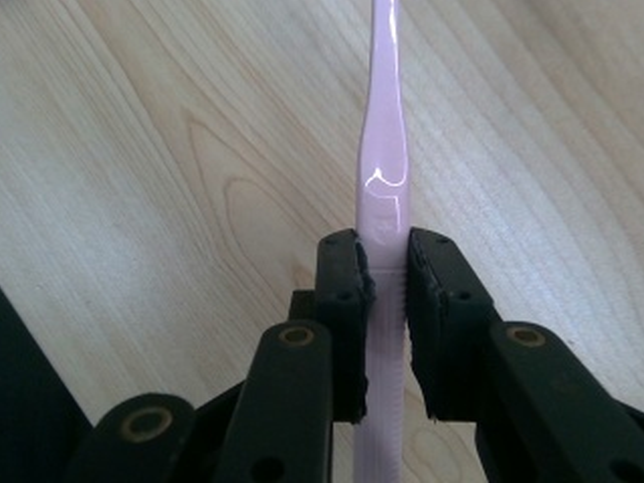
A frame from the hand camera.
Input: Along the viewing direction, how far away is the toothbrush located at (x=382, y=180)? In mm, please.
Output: Estimated at 89 mm.
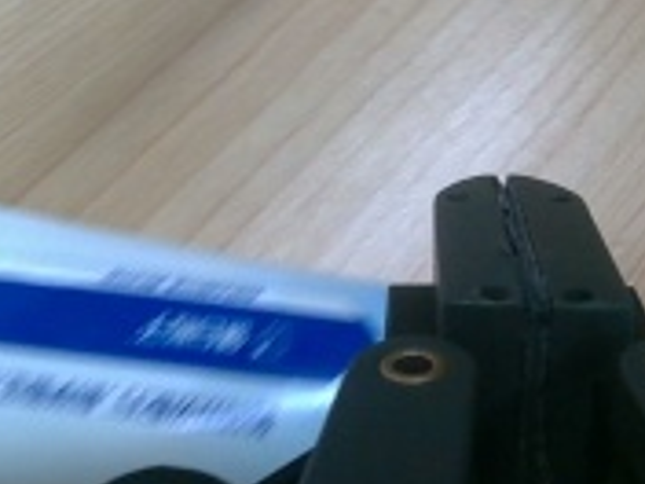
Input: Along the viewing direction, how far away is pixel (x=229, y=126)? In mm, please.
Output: Estimated at 165 mm.
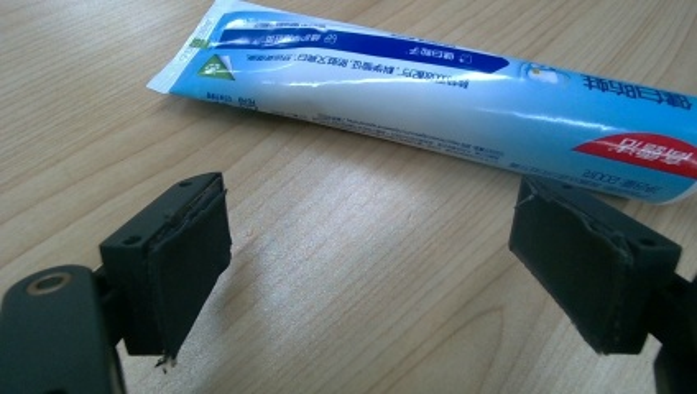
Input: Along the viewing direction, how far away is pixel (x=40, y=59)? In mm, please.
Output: Estimated at 146 mm.
